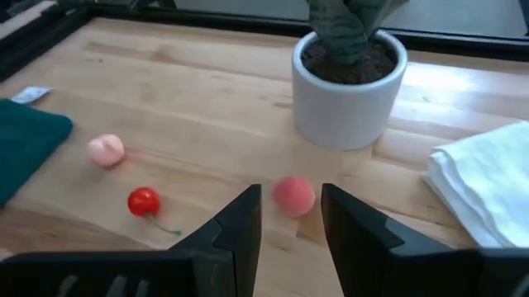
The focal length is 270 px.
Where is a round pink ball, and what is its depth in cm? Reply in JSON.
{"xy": [293, 196], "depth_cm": 20.3}
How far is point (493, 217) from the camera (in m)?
0.19
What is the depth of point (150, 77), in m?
0.36
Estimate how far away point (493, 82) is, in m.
0.29
